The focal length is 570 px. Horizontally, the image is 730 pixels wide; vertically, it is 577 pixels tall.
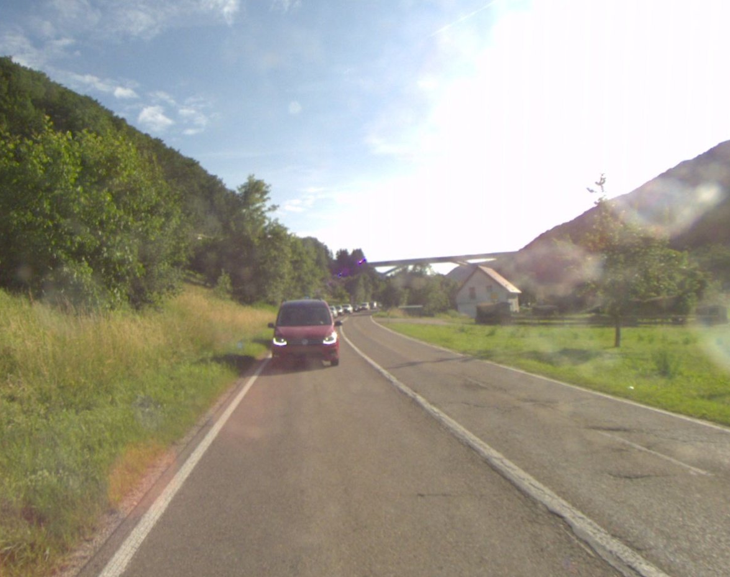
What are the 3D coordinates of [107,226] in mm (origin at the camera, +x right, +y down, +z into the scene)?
(-7998, -1893, 16458)

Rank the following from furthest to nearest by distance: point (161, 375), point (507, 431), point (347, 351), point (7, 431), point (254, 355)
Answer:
point (347, 351) → point (254, 355) → point (161, 375) → point (507, 431) → point (7, 431)

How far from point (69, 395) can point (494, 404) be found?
6653mm

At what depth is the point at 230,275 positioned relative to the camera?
174 feet

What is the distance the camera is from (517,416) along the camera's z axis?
8392 millimetres

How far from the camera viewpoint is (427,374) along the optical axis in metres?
13.5

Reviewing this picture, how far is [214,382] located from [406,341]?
14.1m

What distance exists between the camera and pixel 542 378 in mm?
12576

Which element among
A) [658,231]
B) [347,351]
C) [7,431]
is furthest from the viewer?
[658,231]

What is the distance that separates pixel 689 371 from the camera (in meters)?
15.9

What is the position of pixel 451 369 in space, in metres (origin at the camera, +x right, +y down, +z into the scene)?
(2.00, 2.01, 14.32)

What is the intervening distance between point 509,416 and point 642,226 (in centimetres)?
1890

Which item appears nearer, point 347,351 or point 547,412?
point 547,412

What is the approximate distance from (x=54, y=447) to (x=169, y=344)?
32.9ft

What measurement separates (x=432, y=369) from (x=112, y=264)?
33.3 feet

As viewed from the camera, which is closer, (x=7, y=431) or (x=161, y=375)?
(x=7, y=431)

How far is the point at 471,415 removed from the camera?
8.64 m

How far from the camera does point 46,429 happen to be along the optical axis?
273 inches

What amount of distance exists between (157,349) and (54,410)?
6.18m

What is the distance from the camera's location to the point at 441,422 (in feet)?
26.5

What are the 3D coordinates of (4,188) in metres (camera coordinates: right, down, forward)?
(-10.55, -2.94, 15.24)

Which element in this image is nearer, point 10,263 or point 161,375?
point 161,375

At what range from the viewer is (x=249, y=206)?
55.1 meters
